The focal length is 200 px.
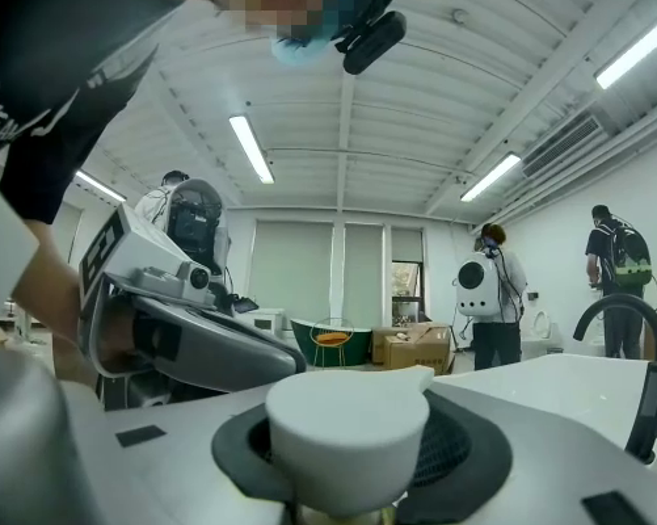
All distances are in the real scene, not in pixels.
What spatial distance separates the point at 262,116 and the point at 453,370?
4.510m

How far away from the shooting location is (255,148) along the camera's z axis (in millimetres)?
2386

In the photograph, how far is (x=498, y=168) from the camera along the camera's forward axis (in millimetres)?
2034

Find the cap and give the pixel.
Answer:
(345,435)

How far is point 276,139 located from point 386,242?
9.462 feet

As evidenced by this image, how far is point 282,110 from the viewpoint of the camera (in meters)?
2.186

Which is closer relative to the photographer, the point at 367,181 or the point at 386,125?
the point at 386,125

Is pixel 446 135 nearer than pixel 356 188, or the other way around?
pixel 446 135

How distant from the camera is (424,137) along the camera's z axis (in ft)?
7.606

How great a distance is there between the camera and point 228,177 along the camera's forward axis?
139.67 inches

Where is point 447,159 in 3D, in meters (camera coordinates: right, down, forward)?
(1.826, -1.698, 2.634)

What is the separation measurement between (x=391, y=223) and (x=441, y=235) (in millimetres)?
1229

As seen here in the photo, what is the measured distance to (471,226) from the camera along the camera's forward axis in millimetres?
4150

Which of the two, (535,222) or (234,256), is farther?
(234,256)

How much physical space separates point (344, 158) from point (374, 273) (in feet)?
7.739

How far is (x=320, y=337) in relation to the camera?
103.04 inches

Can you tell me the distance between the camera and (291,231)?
4402mm

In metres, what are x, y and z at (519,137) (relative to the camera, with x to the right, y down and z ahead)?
(2.492, -1.824, 1.711)
